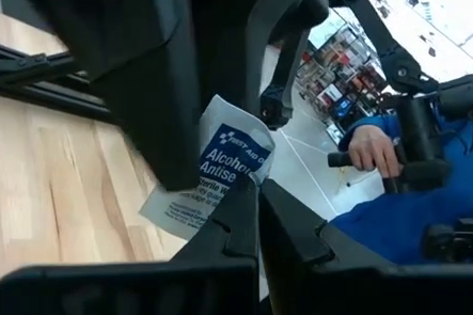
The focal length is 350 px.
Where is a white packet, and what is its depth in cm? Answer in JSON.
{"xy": [237, 141], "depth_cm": 10.9}
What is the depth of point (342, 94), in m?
3.817
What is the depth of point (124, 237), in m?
0.396
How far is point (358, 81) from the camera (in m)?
3.743
